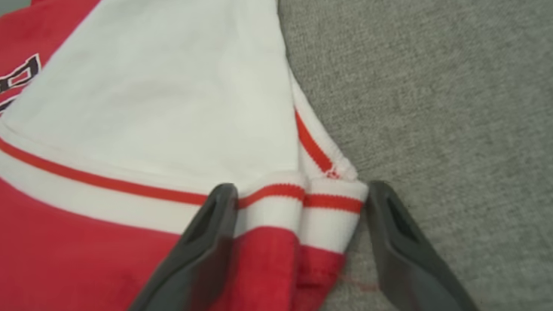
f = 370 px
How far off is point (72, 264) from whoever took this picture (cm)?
10.9 centimeters
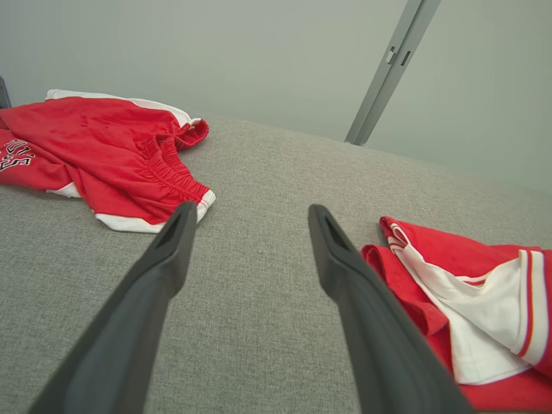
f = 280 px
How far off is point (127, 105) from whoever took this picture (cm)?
34.4 centimeters
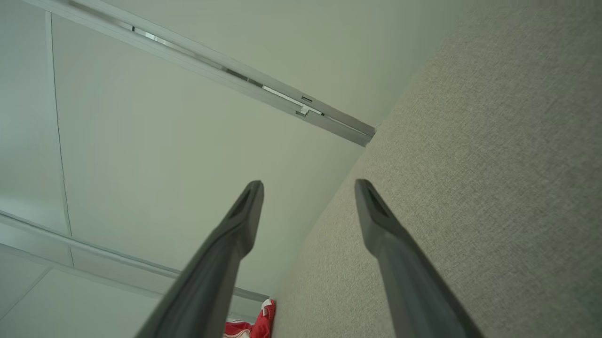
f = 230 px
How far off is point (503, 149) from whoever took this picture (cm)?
18.0 centimeters
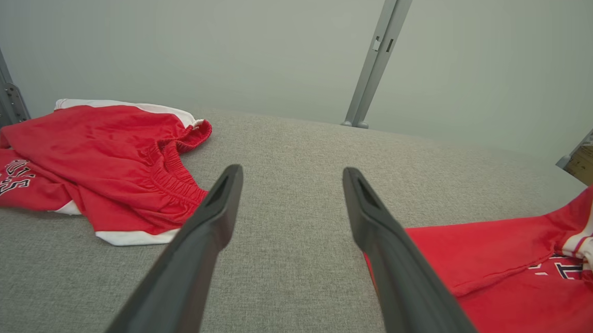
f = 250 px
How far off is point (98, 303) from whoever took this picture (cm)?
16.7 centimeters
